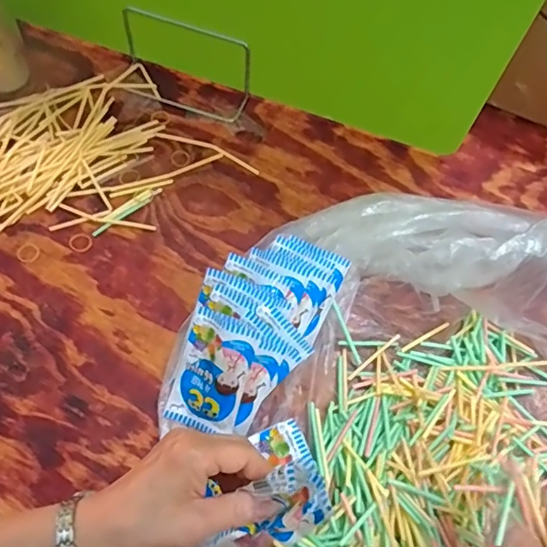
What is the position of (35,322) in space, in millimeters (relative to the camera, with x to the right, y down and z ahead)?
(-235, 48, 524)

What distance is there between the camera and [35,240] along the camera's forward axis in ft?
1.85

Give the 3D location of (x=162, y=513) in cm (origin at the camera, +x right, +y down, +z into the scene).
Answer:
(-6.7, 14.5, 31.6)

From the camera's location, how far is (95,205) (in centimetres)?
58.5

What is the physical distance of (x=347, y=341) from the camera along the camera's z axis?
515 mm

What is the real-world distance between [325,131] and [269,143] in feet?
0.23

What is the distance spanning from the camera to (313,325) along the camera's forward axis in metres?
0.52

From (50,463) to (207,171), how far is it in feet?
1.13

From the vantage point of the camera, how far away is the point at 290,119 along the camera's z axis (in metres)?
0.65

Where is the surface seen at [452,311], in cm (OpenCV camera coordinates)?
(17.8, 3.8, 54.0)

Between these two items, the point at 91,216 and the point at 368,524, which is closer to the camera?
the point at 368,524

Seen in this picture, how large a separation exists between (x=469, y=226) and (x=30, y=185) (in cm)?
45.0

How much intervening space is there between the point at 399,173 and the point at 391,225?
14.5 centimetres

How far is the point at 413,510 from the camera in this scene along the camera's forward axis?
0.44m

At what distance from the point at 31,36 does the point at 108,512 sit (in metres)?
0.59

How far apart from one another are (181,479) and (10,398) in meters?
0.25

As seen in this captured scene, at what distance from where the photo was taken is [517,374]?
52.3 centimetres

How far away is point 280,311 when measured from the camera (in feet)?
1.60

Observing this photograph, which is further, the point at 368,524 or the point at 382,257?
the point at 382,257

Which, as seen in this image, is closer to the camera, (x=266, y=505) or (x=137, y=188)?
(x=266, y=505)

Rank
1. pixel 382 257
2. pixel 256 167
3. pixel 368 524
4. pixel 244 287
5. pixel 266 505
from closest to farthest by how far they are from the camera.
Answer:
pixel 266 505 → pixel 368 524 → pixel 244 287 → pixel 382 257 → pixel 256 167

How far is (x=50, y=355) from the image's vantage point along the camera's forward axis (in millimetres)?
510

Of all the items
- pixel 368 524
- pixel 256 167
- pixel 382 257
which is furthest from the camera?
pixel 256 167
